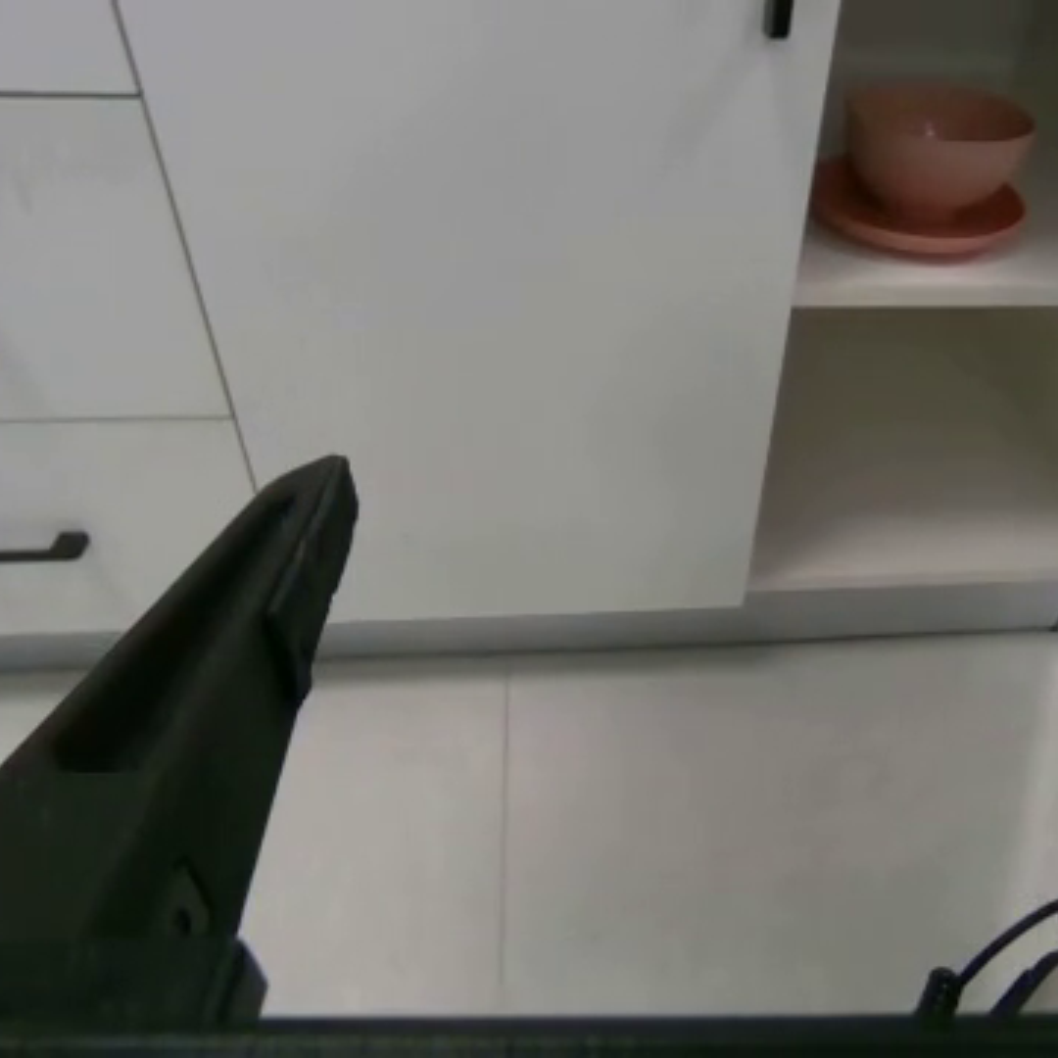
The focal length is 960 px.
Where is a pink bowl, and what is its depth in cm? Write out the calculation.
Position in the image: (912, 171)
Endpoints: (850, 151), (1027, 151)
Apparent span = 1027 - 850 = 177 px
True span: about 12.6 cm
Depth = focal length * true span / apparent span = 960 * 12.6 / 177 = 68.3 cm
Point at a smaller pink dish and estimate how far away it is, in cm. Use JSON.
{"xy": [944, 239], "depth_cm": 68.7}
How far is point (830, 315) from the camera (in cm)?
112.2
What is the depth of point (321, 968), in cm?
70.1
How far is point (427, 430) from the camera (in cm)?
68.3
